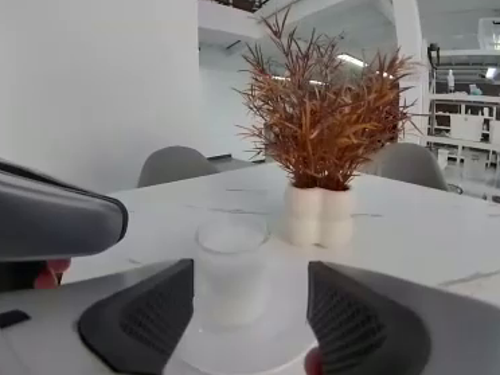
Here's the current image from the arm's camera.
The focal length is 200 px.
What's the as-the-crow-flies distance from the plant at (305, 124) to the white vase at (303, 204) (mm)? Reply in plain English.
The distance of the plant at (305, 124) from the white vase at (303, 204) is about 95 mm.
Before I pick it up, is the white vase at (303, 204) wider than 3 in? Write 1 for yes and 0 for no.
0
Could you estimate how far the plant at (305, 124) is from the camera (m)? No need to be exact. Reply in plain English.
Measured from the camera, the plant at (305, 124) is 0.19 m away.
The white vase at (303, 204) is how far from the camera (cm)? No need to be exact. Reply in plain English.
Looking through the camera, the white vase at (303, 204) is about 23 cm away.
